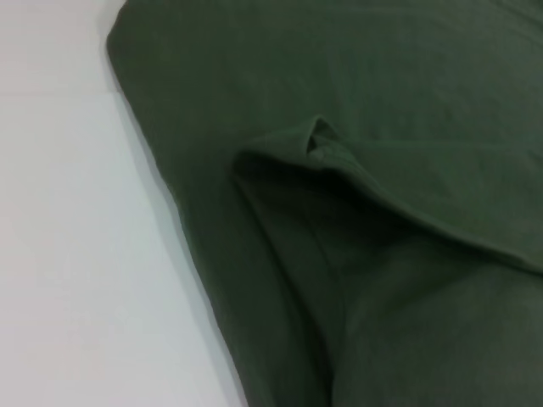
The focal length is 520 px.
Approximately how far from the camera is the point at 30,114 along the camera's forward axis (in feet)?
0.884

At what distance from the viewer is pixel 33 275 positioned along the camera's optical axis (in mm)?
215

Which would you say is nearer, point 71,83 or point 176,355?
point 176,355

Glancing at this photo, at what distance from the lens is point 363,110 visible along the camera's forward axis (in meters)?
0.345

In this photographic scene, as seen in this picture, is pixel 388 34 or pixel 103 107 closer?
pixel 103 107

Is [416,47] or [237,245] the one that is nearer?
[237,245]

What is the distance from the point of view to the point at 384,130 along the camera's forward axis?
338 mm

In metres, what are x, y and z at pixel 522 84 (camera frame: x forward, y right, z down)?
(0.416, 0.204, -0.097)

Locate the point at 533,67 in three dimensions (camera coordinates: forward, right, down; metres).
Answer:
(0.437, 0.224, -0.116)

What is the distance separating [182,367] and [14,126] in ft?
0.491

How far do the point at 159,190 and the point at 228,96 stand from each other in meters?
0.086

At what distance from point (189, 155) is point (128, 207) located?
5.0cm

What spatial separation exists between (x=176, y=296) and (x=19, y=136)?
11.6 cm

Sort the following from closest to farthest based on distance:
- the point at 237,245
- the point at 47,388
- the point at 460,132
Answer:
1. the point at 47,388
2. the point at 237,245
3. the point at 460,132

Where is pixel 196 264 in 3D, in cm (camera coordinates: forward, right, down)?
(24.2, -3.2, 2.8)

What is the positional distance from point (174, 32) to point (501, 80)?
25.7cm

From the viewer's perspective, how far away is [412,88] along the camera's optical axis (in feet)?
1.238

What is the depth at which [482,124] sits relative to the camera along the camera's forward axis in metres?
0.372

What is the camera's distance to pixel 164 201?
0.853 ft

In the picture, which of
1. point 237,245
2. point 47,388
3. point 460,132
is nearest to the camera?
point 47,388

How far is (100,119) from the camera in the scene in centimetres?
28.0

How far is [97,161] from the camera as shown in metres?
0.261

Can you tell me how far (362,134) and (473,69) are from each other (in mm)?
149
